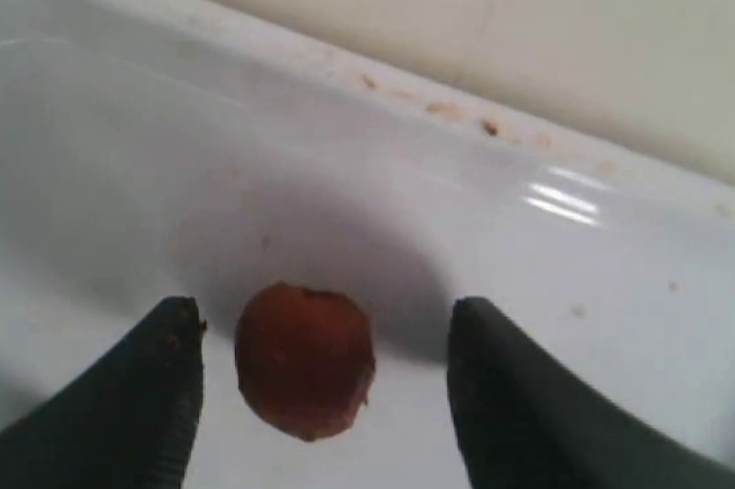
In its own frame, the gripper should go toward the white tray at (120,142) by 4.1 cm left and 3.3 cm up.
